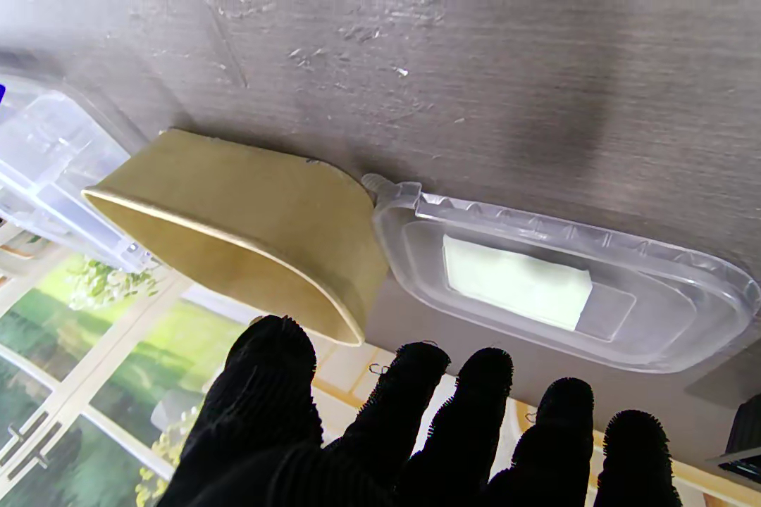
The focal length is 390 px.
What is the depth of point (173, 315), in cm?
54.3
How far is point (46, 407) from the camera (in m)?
0.507
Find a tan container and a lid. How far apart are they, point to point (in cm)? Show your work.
Tan container: at (245, 215), depth ≈ 17.0 cm
Lid: at (674, 300), depth ≈ 15.8 cm
Difference in the image plane ≈ 18.6 cm
Depth difference = 17.0 − 15.8 = 1.2 cm
Distance = √(difference in the image plane² + depth difference²) = √(18.6² + 1.2²) = 18.6 cm
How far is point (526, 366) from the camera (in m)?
0.304
